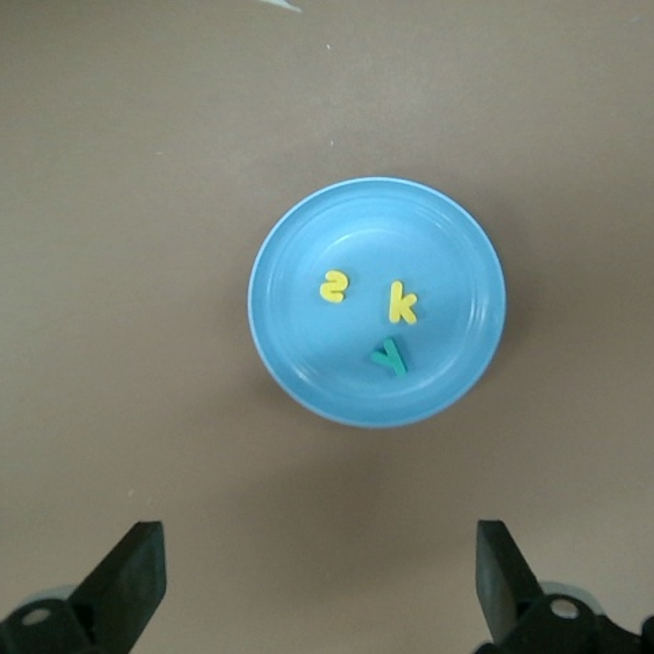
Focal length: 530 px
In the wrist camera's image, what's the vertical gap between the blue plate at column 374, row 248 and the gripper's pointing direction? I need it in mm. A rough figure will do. 106 millimetres up
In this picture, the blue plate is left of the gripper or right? right
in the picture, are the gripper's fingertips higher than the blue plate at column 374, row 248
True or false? false
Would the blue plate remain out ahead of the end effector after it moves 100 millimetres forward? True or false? true
